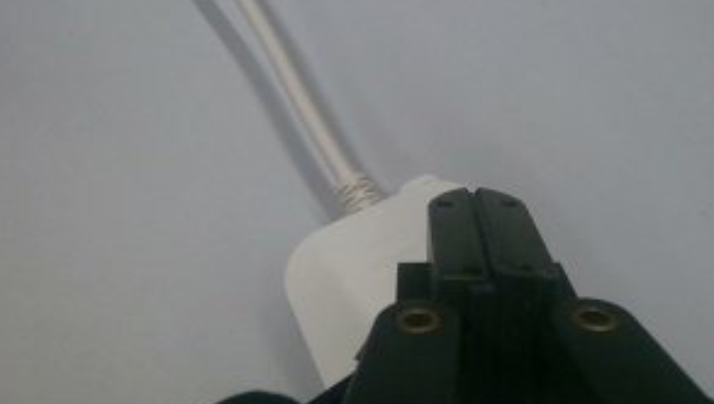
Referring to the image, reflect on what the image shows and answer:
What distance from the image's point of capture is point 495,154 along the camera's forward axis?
0.210m

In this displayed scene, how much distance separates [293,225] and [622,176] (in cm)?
13.1

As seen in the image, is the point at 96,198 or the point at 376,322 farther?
the point at 96,198

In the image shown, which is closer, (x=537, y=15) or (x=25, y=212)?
(x=25, y=212)

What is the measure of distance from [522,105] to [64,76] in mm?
191

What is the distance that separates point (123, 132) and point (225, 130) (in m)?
0.040

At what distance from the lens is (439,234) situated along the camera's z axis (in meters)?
0.090

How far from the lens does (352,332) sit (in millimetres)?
152

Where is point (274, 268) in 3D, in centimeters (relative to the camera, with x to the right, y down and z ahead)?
(-2.9, 2.4, 19.4)

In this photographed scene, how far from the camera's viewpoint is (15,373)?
7.25 inches

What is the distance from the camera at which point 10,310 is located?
0.632ft

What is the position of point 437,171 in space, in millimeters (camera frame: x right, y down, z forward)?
(32, -12, 207)

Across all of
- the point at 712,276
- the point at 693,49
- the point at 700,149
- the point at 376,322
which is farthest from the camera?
the point at 693,49

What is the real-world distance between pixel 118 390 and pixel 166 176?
78mm

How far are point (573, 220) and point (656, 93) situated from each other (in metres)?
0.075

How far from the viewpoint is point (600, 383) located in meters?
0.057

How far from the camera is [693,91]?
21.8 cm

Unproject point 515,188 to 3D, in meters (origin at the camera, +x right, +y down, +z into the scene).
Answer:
(0.062, -0.005, 0.203)

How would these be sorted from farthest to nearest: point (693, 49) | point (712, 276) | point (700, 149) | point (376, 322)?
1. point (693, 49)
2. point (700, 149)
3. point (712, 276)
4. point (376, 322)

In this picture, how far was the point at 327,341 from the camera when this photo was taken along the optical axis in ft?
0.498

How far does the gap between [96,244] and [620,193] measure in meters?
0.198

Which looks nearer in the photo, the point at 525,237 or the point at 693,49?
the point at 525,237

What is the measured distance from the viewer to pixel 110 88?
22.8 cm
